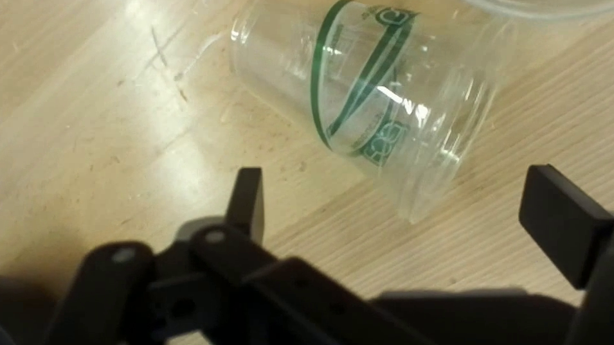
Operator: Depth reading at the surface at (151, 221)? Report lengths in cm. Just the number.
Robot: 33.3
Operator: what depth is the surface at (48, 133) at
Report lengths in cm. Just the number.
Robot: 34.8
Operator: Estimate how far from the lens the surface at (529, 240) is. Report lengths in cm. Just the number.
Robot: 25.9
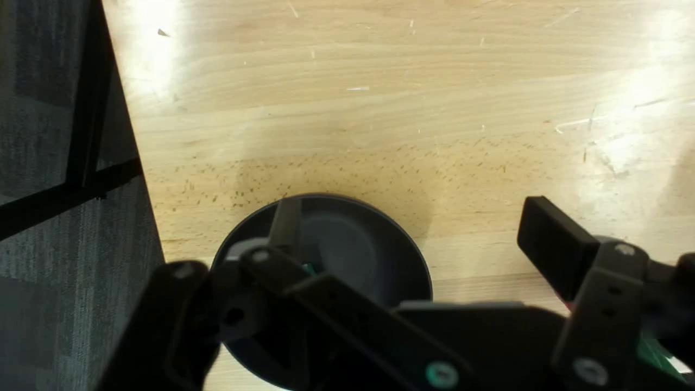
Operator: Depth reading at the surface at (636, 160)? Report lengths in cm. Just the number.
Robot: 33.0
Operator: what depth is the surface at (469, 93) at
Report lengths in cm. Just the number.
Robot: 32.4
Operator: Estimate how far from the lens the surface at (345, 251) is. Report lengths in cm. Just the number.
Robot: 36.3
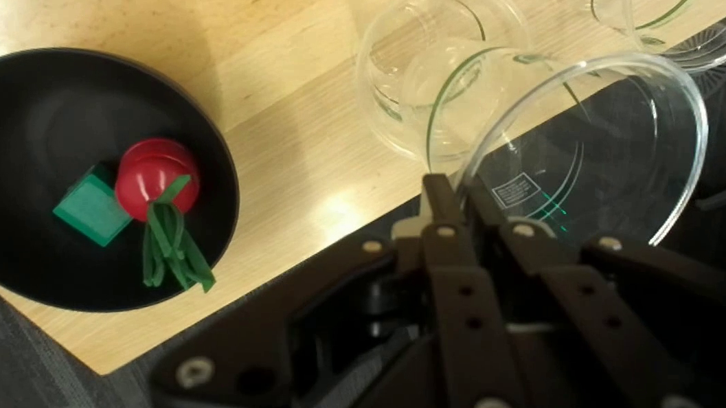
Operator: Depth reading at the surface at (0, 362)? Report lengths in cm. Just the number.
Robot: 141.2
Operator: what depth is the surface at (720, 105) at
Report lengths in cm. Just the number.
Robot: 131.5
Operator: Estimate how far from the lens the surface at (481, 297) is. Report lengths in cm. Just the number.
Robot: 9.3
